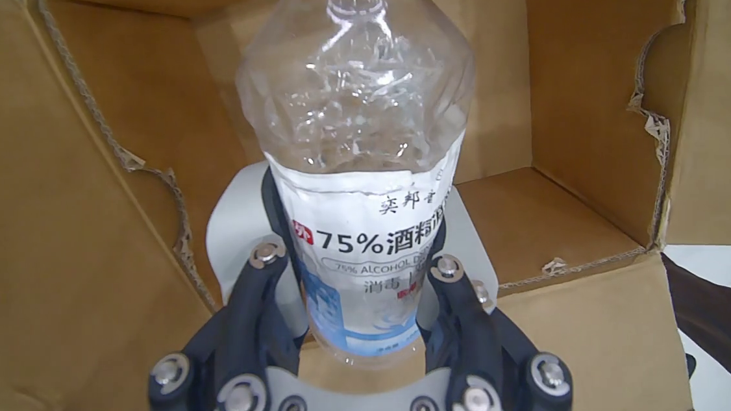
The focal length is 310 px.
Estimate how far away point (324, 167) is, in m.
0.08
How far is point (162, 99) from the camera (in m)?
0.21
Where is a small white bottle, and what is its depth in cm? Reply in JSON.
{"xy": [356, 78], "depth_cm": 7.0}
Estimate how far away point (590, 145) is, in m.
0.24
